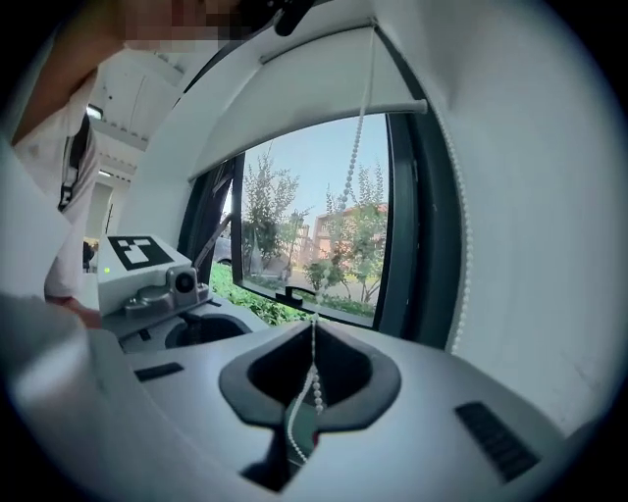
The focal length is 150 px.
pixel x=352, y=267 depth estimate: 16.7 inches
pixel x=444, y=194 distance from lens: 5.6 inches
point-to-point distance pixel x=424, y=234–pixel x=444, y=194: 2.3 inches
pixel x=424, y=234 camera depth: 6.8 inches
farther from camera (pixel x=441, y=293 vs pixel x=349, y=271): Pixel x=349, y=271
sensor-to-pixel x=344, y=154 distance: 16.1 inches
